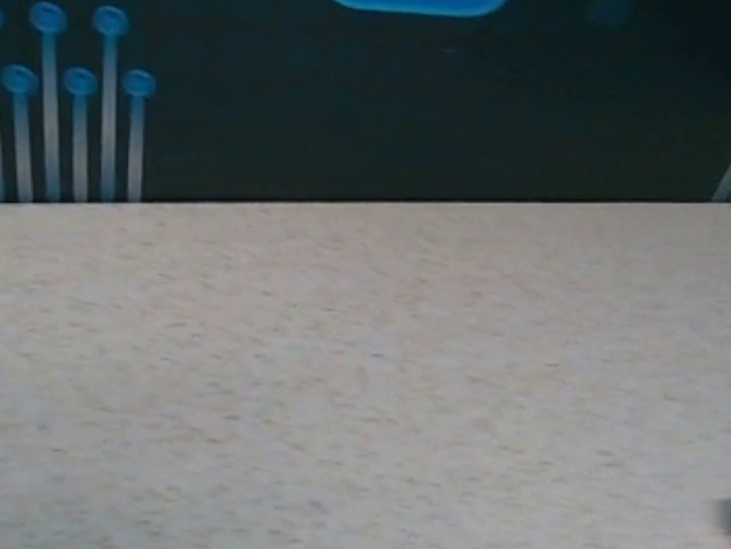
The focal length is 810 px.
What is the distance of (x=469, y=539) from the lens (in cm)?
38.4

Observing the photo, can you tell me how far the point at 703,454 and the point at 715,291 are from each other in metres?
0.186

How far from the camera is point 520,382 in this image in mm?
488

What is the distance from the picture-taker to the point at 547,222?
651 mm

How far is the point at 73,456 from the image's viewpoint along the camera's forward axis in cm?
36.8

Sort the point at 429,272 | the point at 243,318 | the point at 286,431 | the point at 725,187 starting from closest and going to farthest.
1. the point at 286,431
2. the point at 243,318
3. the point at 429,272
4. the point at 725,187

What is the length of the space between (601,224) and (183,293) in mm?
352

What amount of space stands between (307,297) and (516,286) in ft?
0.499

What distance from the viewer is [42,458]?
362mm

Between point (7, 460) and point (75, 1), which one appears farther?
point (75, 1)

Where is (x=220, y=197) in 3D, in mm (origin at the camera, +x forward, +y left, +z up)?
(580, 105, 55)

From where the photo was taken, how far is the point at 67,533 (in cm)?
33.3

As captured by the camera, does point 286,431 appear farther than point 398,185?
No

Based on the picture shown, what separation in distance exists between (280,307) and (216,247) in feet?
0.232

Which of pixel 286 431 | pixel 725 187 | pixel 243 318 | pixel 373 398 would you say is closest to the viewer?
pixel 286 431

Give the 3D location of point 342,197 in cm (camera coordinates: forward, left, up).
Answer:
(61.5, 1.8, 5.7)

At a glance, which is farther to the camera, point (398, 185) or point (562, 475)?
point (398, 185)

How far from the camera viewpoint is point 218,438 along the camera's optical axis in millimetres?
398

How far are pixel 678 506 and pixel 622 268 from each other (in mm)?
224

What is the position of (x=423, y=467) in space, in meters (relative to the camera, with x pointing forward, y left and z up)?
(0.415, -0.029, -0.099)

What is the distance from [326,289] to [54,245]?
0.577 ft

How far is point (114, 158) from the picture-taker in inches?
21.07

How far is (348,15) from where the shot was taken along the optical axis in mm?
534
